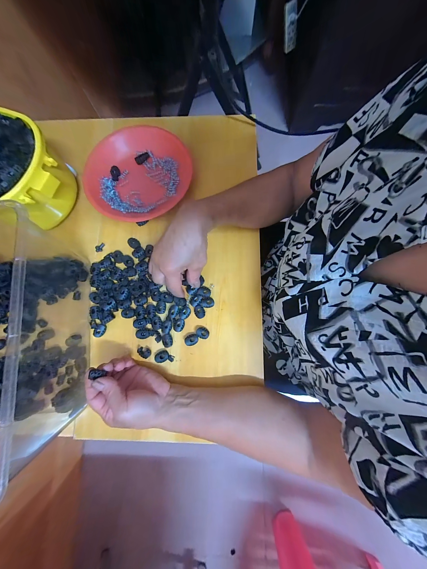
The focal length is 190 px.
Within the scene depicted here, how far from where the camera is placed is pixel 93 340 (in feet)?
1.05

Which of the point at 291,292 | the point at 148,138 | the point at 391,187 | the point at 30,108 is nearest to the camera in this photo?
the point at 391,187

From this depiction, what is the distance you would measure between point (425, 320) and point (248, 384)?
0.746 ft

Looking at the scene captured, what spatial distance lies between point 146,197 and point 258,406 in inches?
15.61

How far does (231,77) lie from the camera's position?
101.2 centimetres

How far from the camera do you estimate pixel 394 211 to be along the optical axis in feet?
0.51

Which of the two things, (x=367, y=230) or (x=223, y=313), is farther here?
(x=223, y=313)

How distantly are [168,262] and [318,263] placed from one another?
179mm

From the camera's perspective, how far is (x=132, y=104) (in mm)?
1046

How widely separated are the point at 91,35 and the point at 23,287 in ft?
3.12

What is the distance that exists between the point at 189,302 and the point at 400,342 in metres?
0.26

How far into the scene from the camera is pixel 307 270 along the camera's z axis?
22.2 cm

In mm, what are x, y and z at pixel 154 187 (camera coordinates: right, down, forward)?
(-113, -186, 366)

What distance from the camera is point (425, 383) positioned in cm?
12.6

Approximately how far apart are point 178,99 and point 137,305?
4.080 ft

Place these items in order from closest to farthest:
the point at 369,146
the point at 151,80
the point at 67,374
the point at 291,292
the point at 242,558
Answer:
the point at 369,146 < the point at 291,292 < the point at 67,374 < the point at 242,558 < the point at 151,80

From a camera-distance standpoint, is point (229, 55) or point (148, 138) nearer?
point (148, 138)

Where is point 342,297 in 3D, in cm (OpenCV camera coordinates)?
(12.8, 1.3, 19.0)

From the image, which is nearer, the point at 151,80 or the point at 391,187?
the point at 391,187

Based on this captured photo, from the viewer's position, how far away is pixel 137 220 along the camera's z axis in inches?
13.15

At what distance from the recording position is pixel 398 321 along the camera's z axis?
148 millimetres

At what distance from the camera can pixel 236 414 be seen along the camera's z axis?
0.25 m

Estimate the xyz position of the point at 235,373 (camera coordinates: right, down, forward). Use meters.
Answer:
(0.035, 0.143, 0.305)
